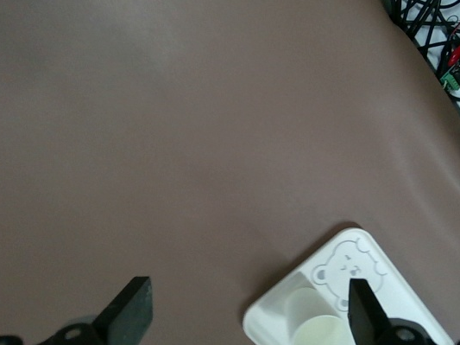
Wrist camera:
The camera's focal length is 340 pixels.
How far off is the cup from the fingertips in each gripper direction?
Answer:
right by 7.0 centimeters, down by 16.7 centimeters, forward by 24.3 centimeters
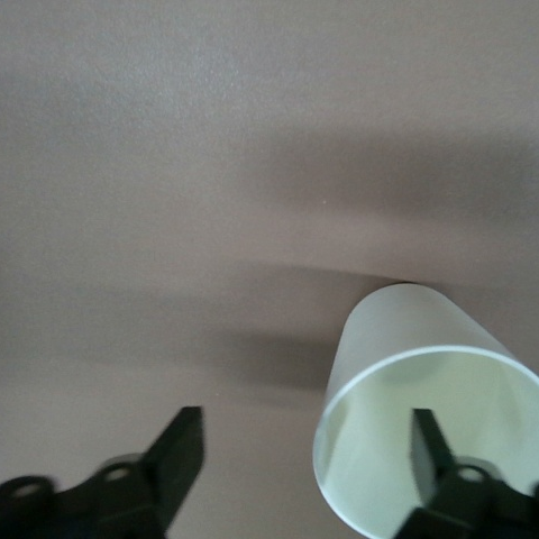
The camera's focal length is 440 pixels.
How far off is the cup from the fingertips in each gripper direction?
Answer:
right by 3.2 centimeters, up by 4.4 centimeters, back by 3.8 centimeters
